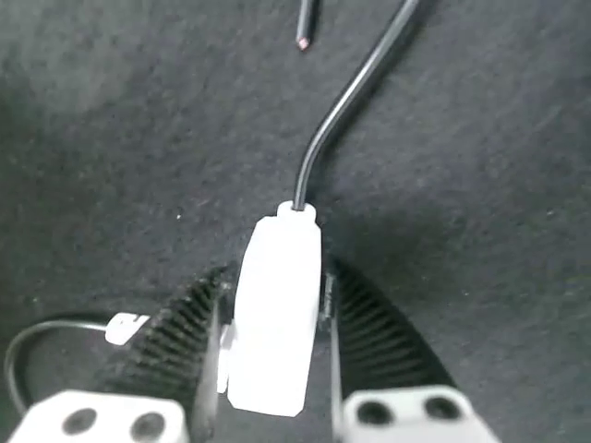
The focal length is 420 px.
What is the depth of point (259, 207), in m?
0.123
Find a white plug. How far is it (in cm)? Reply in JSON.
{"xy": [282, 306], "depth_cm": 10.4}
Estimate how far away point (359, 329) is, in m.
0.098
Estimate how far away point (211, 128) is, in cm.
11.4
